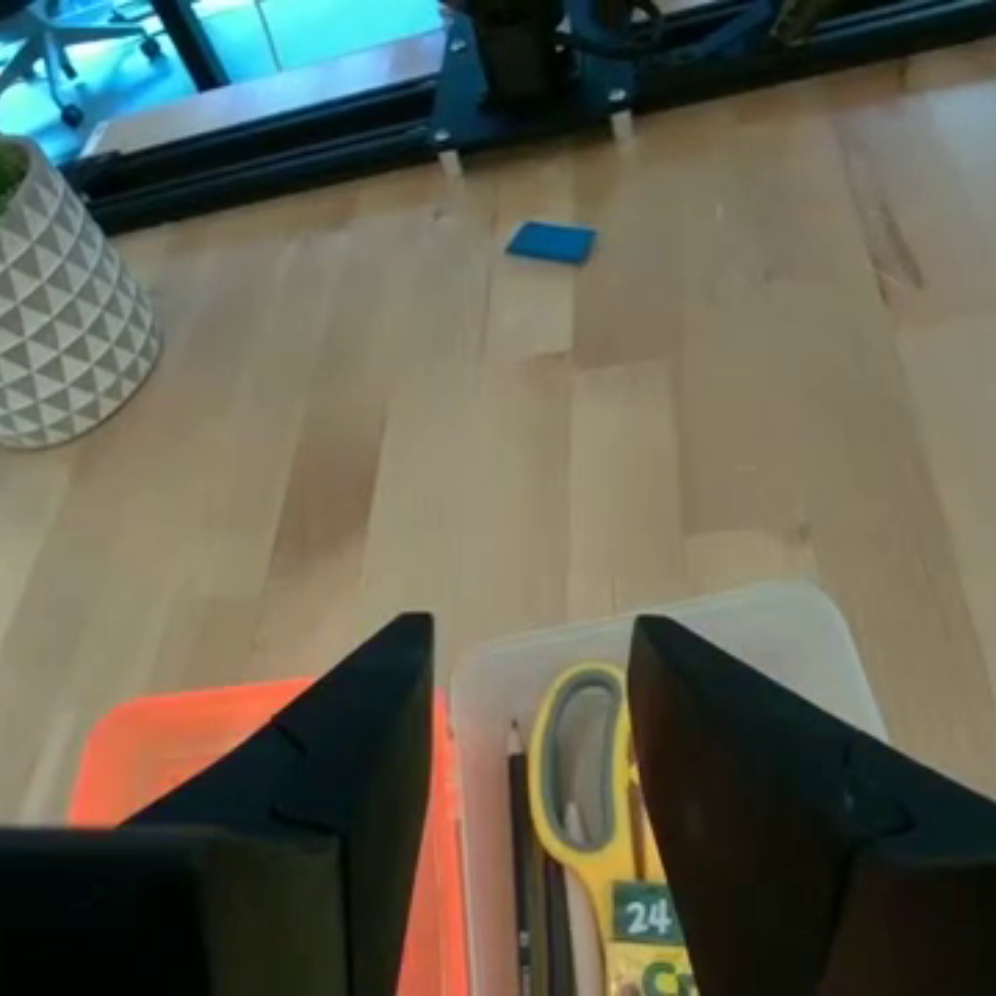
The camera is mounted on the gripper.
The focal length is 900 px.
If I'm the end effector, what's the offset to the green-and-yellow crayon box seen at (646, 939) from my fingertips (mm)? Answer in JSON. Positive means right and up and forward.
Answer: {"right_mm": 42, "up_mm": -137, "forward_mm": 91}
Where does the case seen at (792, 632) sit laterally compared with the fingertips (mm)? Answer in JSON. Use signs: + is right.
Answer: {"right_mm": 105}
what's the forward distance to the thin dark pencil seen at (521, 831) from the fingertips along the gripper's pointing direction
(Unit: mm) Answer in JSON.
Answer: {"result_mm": 148}
